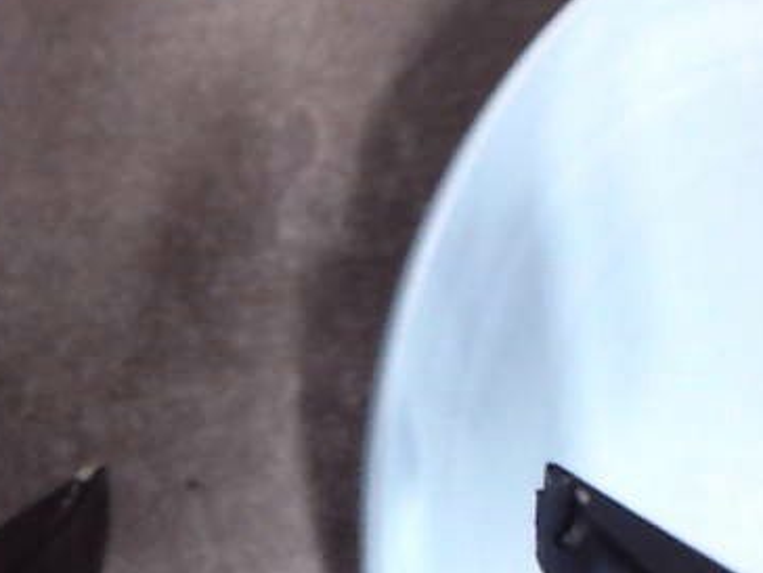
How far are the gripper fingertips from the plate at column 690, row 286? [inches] ~3.0 inches
